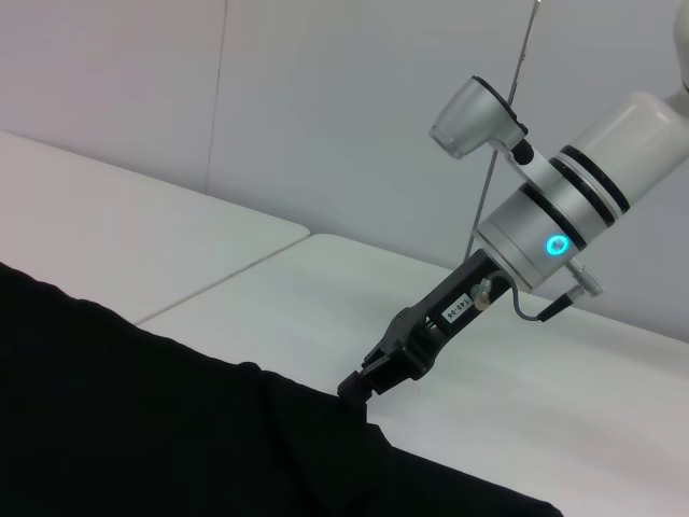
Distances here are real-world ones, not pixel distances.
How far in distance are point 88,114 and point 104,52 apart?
97 millimetres

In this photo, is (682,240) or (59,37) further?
(59,37)

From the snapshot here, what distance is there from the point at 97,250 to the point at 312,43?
381mm

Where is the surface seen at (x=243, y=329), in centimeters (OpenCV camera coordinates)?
(-8.2, 5.8, 57.6)

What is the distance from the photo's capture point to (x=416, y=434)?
47.4 cm

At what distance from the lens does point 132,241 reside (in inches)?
28.13

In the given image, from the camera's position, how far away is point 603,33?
72.8 cm

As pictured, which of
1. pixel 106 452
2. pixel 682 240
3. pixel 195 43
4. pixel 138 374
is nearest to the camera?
pixel 106 452

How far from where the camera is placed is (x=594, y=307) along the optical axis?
79.8 centimetres

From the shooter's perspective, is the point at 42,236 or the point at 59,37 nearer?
the point at 42,236

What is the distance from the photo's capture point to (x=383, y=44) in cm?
81.1

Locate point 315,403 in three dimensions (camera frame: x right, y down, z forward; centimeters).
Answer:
(-1.5, 10.0, 46.4)

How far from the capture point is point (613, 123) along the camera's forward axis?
0.416m

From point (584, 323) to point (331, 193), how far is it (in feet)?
1.175

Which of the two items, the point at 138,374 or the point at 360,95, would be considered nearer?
the point at 138,374

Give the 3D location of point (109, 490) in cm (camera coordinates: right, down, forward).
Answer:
(-12.4, 12.4, 36.0)

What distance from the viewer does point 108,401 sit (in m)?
0.437

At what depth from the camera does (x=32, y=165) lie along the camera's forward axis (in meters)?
0.902

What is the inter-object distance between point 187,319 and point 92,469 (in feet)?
0.689

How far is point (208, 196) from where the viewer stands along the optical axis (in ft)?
3.060

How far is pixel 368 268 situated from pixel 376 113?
0.204 metres

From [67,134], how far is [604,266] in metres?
0.785

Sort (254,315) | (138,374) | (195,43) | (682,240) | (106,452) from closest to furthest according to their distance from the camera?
(106,452) < (138,374) < (254,315) < (682,240) < (195,43)
